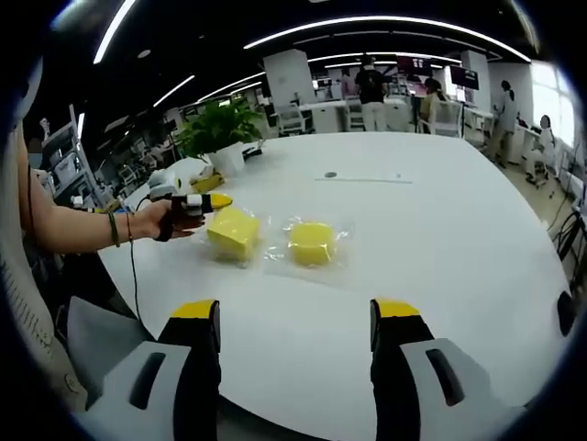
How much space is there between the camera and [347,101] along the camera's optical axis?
2.620 meters

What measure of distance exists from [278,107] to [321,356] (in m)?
3.794

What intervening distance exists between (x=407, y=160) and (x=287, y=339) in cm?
65.5

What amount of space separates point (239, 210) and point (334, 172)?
0.335 metres

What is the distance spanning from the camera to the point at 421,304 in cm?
21.1

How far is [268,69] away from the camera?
14.480 feet

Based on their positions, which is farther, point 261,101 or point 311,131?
point 261,101

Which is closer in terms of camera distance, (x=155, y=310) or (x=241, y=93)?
(x=155, y=310)

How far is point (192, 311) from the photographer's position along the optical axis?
3.34 inches

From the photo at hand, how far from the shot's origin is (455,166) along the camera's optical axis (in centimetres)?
48.9

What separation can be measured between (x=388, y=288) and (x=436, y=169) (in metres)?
0.479

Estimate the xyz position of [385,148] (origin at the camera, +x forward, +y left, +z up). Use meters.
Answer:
(0.709, -0.378, 0.287)

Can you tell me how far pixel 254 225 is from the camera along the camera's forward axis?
0.399 metres

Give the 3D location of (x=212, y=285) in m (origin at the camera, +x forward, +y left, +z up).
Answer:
(0.327, 0.156, -0.128)

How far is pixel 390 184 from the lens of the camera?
479 mm

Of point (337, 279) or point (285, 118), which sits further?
point (285, 118)

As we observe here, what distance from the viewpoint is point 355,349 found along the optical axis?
0.192 meters
